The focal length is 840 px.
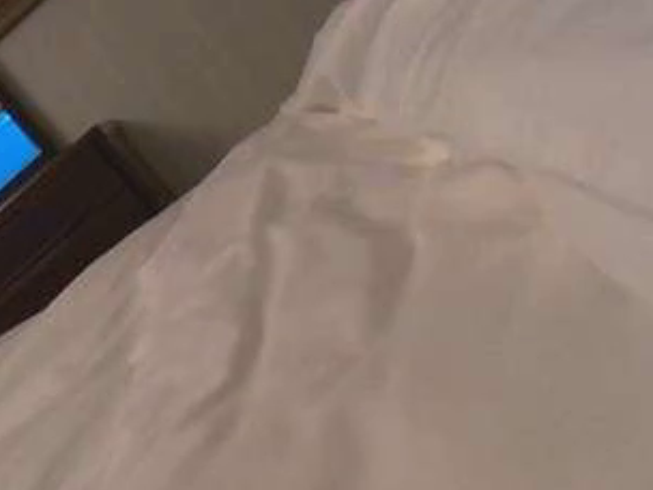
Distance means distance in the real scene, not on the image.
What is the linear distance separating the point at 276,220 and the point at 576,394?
408 millimetres

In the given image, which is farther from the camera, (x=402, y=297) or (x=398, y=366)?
(x=402, y=297)

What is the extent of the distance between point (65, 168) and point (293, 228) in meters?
2.441

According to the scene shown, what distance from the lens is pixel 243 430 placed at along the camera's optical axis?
320mm

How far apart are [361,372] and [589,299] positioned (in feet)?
0.293

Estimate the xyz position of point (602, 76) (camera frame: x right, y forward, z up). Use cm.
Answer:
(6.2, 20.8, 3.8)

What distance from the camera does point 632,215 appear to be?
0.639 feet

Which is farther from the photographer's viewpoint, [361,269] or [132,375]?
[132,375]

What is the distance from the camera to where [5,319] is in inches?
113.00

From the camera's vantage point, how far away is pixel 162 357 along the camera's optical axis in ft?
1.648

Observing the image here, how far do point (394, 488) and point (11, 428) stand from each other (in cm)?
48.5

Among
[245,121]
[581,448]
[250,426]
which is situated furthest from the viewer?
[245,121]

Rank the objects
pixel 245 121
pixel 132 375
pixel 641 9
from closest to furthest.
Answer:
pixel 641 9
pixel 132 375
pixel 245 121

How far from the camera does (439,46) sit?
1.202ft

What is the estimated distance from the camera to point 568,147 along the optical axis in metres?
0.221

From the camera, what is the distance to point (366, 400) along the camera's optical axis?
0.881 feet

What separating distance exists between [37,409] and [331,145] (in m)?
0.337

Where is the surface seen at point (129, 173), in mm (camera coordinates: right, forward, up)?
(-674, 2873, 245)

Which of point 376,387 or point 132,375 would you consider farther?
point 132,375

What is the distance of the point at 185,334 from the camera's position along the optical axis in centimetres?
50.2

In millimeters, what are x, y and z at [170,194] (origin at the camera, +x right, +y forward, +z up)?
(-606, 3263, 193)

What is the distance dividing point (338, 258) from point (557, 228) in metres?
0.192

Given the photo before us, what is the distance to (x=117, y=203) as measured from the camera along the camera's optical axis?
286.4 centimetres
